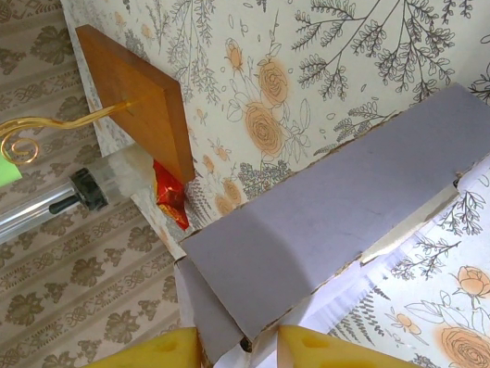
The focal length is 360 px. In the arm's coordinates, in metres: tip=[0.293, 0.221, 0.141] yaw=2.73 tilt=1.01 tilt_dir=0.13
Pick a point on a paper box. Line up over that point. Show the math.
Paper box: pixel (290, 258)
Spot straight below the gripper: (251, 336)
Gap right in the picture: about -0.006 m, after correcting for the viewing angle (in raw pixels, the point is right of the landing spot)
Gap up in the picture: about 0.014 m
Picture right, in the arm's axes = (cos(yaw), sin(yaw)) = (cos(2.73), sin(2.73)) = (-0.916, 0.400)
Picture up, in the arm's axes = (-sin(yaw), cos(yaw)) = (-0.400, -0.916)
Move = gap right * picture right + gap up * picture up = -0.006 * (-0.916, 0.400) + 0.014 * (-0.400, -0.916) = (0.000, -0.015) m
Goal = tip + move = (0.293, 0.221) + (0.000, -0.015) = (0.293, 0.206) m
Length of the move = sqrt(0.000^2 + (-0.015)^2) = 0.015 m
Lined up already (within 0.02 m)? 0.015 < 0.02, so yes
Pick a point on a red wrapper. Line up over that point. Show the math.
Red wrapper: pixel (170, 196)
Spot straight below the gripper: (251, 336)
Gap right in the picture: about -0.251 m
Gap up in the picture: about -0.234 m, after correcting for the viewing angle (in raw pixels, the point is above the landing spot)
Picture right, in the arm's axes = (cos(yaw), sin(yaw)) = (cos(2.73), sin(2.73)) = (-0.916, 0.400)
Picture up, in the arm's axes = (-sin(yaw), cos(yaw)) = (-0.400, -0.916)
Move = gap right * picture right + gap up * picture up = -0.251 * (-0.916, 0.400) + (-0.234) * (-0.400, -0.916) = (0.324, 0.114) m
Goal = tip + move = (0.293, 0.221) + (0.324, 0.114) = (0.617, 0.335) m
Length of the move = sqrt(0.324^2 + 0.114^2) = 0.343 m
Lined up already (within 0.02 m)? 0.343 >= 0.02, so no
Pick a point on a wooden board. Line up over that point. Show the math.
Wooden board: pixel (123, 76)
Spot straight below the gripper: (251, 336)
Gap right in the picture: about -0.334 m
Gap up in the picture: about -0.116 m, after correcting for the viewing angle (in raw pixels, the point is above the landing spot)
Picture right, in the arm's axes = (cos(yaw), sin(yaw)) = (cos(2.73), sin(2.73)) = (-0.916, 0.400)
Picture up, in the arm's axes = (-sin(yaw), cos(yaw)) = (-0.400, -0.916)
Move = gap right * picture right + gap up * picture up = -0.334 * (-0.916, 0.400) + (-0.116) * (-0.400, -0.916) = (0.352, -0.027) m
Goal = tip + move = (0.293, 0.221) + (0.352, -0.027) = (0.645, 0.194) m
Length of the move = sqrt(0.352^2 + (-0.027)^2) = 0.353 m
Lined up already (within 0.02 m)? 0.353 >= 0.02, so no
